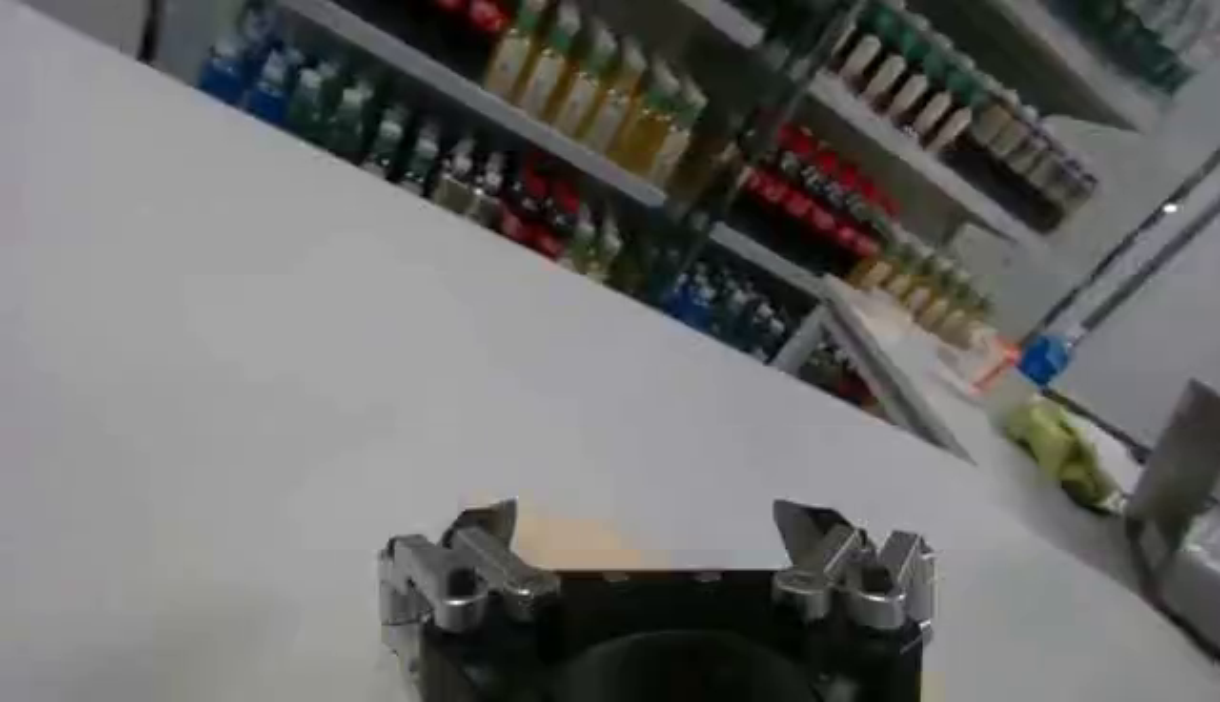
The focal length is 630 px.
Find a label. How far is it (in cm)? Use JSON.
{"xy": [582, 94], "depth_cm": 122.4}
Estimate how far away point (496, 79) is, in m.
1.186
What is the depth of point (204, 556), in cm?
21.9
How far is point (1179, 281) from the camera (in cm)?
280.4
